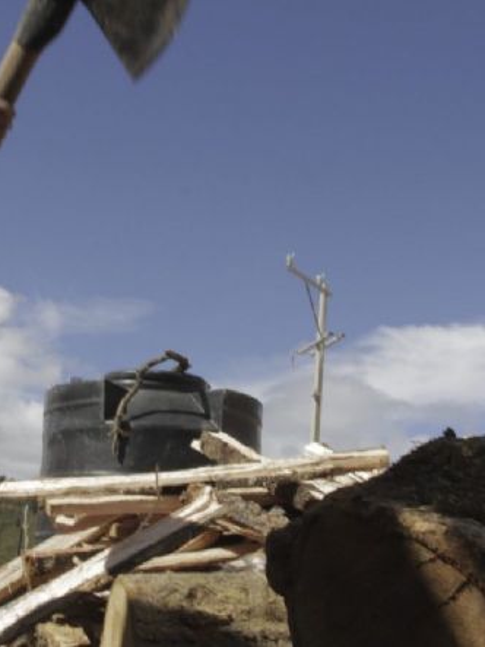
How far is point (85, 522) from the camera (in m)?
6.041
